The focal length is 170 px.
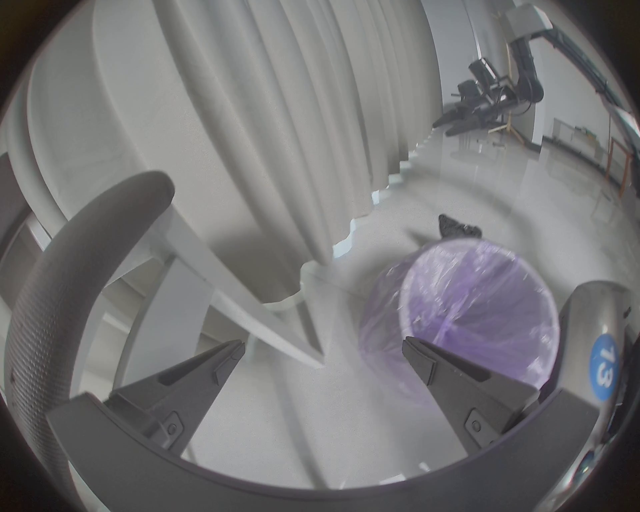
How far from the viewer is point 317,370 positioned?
1.197 ft

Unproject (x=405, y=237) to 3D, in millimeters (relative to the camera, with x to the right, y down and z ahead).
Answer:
(315, -70, 589)

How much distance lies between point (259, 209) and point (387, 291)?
0.309 metres

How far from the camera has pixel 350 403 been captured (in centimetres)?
29.3

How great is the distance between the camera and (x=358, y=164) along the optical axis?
52.5 cm

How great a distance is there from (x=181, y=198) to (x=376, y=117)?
707 mm

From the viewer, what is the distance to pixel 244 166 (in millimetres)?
314

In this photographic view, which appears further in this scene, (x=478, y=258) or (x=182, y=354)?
(x=478, y=258)

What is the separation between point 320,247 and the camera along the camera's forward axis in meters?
0.510

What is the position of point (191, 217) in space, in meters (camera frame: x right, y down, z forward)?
(-0.255, -0.077, 0.290)

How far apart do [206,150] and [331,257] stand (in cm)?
44.4

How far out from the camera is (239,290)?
148mm

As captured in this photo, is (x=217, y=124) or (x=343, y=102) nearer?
(x=217, y=124)

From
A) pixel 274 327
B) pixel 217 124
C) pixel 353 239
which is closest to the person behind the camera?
pixel 274 327

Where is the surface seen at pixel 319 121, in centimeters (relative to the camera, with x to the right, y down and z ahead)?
(0.0, -33.0, 35.6)

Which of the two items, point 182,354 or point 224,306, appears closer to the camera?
point 182,354

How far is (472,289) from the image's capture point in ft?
0.715

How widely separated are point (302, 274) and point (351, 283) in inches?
6.91

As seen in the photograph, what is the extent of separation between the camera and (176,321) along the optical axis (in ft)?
0.271

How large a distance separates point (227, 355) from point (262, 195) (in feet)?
1.173

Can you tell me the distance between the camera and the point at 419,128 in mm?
1002

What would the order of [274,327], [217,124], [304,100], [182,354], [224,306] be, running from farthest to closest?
1. [304,100]
2. [217,124]
3. [274,327]
4. [224,306]
5. [182,354]

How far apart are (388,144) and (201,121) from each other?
30.42 inches
